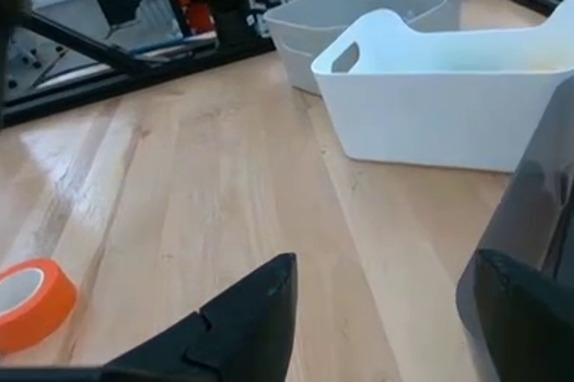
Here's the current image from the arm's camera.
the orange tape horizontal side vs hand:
left
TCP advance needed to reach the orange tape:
15.8 centimetres
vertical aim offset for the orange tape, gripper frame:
down by 11.9 centimetres
